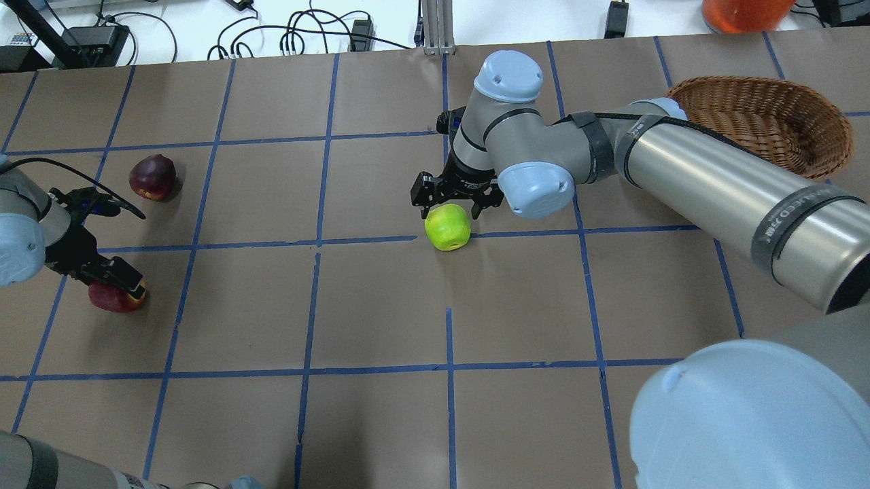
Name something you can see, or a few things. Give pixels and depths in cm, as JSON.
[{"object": "aluminium frame post", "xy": [437, 15], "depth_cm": 97.3}]
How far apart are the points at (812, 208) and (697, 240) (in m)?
0.570
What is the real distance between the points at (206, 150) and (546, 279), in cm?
73.9
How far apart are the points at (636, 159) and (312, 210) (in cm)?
62.0
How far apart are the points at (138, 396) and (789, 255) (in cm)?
91.4
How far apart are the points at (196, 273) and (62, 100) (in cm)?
60.2
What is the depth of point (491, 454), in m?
0.725
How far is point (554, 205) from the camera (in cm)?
54.5
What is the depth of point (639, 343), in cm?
78.2
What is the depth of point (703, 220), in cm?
41.4
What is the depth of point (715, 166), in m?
0.408
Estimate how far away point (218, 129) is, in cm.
102.3
